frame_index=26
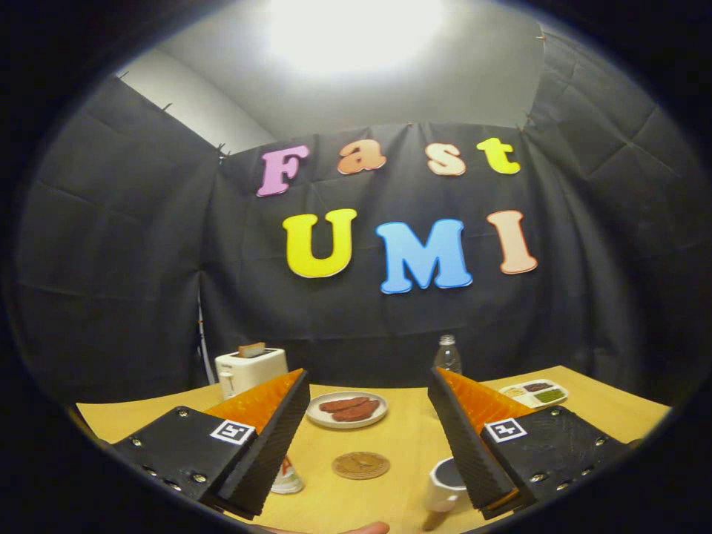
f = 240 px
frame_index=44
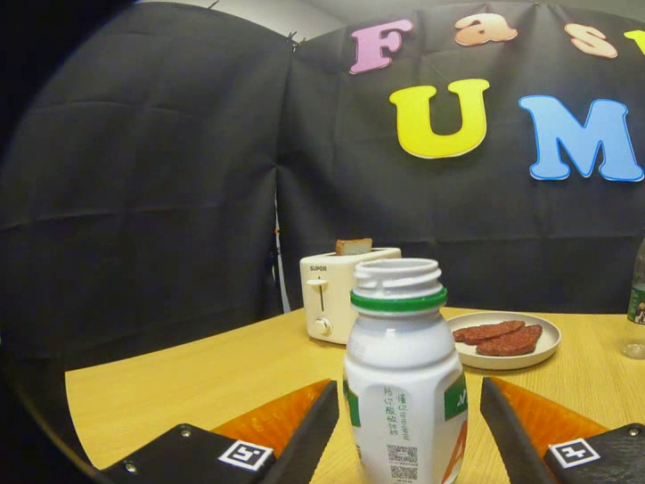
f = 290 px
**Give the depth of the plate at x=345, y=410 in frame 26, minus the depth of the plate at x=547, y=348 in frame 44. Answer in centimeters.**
21.0cm

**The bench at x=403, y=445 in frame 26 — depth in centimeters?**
30.5cm

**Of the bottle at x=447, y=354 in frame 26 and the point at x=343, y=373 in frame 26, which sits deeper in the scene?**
the point at x=343, y=373 in frame 26

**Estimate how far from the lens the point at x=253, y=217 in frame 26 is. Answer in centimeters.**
105.2cm

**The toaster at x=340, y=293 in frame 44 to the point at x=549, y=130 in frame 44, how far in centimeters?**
69.8cm

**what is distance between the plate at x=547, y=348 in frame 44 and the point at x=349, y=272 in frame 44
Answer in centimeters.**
28.1cm

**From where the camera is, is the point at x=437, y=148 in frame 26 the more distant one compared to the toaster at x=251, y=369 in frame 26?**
yep

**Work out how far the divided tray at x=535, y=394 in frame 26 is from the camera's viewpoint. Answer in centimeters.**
38.0cm

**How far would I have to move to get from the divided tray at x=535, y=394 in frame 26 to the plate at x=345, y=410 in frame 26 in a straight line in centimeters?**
45.2cm

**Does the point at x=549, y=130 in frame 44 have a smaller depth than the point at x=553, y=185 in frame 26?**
yep

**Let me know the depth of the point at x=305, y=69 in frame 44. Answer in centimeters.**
100.8cm

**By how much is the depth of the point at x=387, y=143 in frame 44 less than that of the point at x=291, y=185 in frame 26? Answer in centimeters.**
25.4cm

